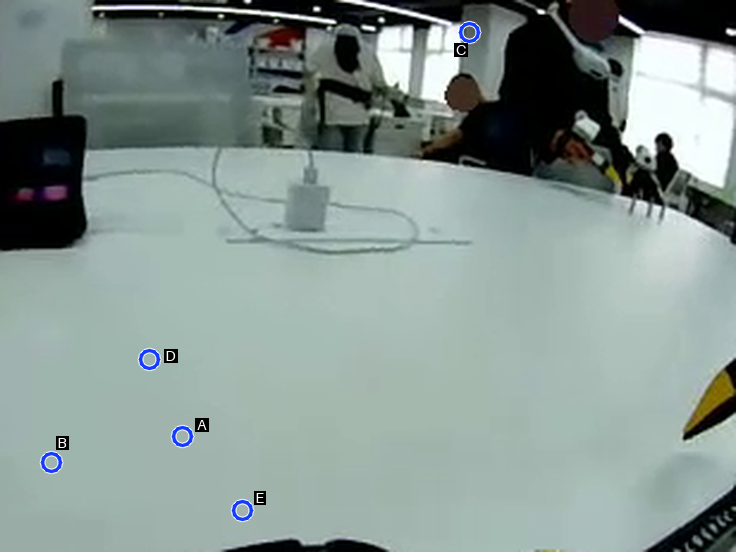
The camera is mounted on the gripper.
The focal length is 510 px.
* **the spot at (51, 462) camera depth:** 0.188 meters
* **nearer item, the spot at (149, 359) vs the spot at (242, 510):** the spot at (242, 510)
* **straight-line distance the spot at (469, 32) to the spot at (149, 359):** 6.719 meters
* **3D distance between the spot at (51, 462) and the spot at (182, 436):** 0.067 meters
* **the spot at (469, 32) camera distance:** 5.979 meters
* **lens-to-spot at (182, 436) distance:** 0.228 meters
